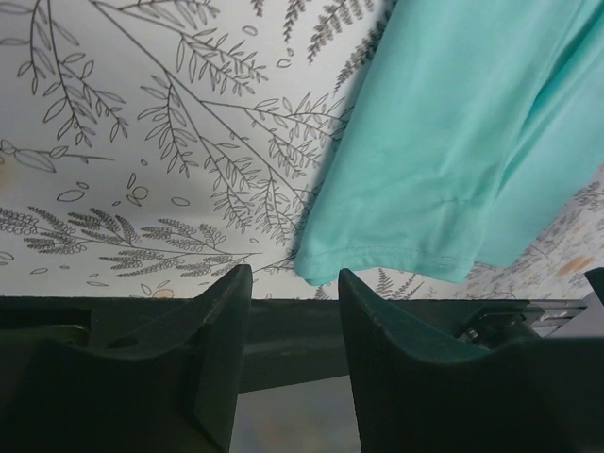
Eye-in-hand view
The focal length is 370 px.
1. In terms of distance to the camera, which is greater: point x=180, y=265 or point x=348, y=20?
Point x=180, y=265.
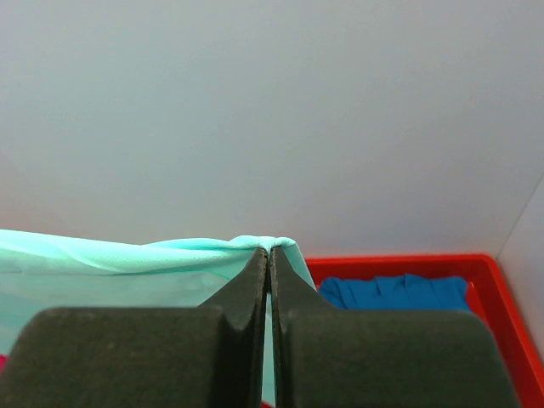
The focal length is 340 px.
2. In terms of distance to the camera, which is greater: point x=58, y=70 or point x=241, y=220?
Point x=241, y=220.
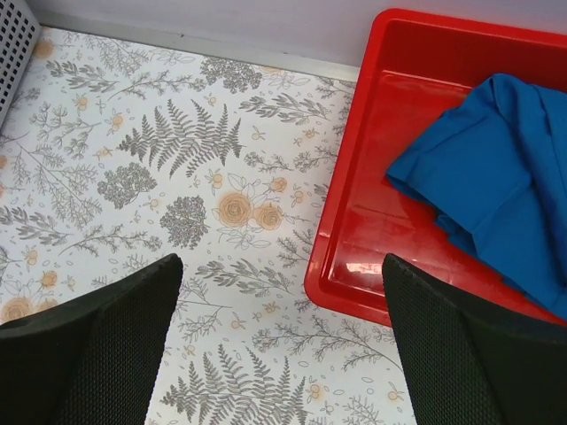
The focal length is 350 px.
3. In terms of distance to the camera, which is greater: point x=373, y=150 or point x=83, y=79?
Point x=83, y=79.
